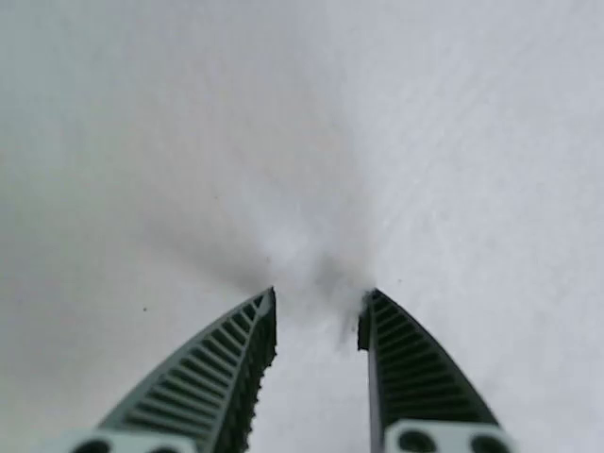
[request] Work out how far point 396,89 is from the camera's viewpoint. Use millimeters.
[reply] about 119 mm
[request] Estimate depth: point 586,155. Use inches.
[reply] about 5.1 in
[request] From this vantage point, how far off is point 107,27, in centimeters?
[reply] about 11.1 cm
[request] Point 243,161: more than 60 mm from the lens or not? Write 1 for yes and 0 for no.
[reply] 1
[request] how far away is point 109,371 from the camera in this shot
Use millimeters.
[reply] about 140 mm
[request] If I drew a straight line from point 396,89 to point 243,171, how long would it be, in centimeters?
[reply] about 4.9 cm
